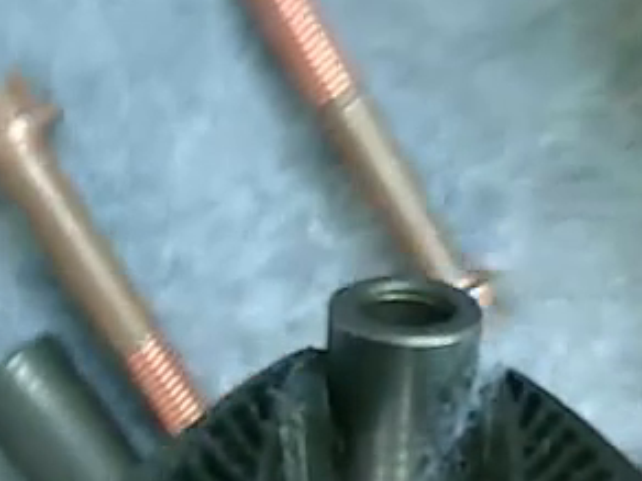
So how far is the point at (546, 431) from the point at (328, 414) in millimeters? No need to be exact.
Between the point at (546, 431) and the point at (328, 414), the distance is 25 mm.
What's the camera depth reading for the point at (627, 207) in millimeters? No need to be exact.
The range from the camera to the point at (627, 207) is 169 mm.
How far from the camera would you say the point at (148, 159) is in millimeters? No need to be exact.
Measured from the camera, the point at (148, 159) is 175 mm away.
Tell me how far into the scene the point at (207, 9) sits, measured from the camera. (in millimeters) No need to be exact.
Seen from the camera, the point at (207, 9) lies at a depth of 169 mm.
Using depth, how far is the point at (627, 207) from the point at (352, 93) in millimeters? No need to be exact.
A string stretched from the point at (627, 207) to the point at (352, 93) would measure 52 mm.
